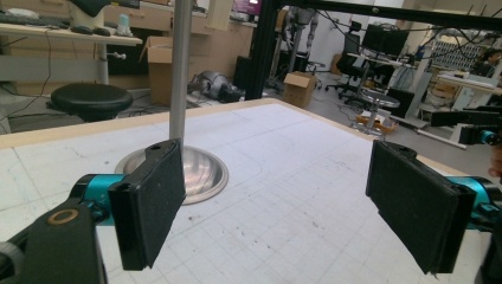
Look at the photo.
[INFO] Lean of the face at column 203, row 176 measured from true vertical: 83°
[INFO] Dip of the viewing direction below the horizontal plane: 25°
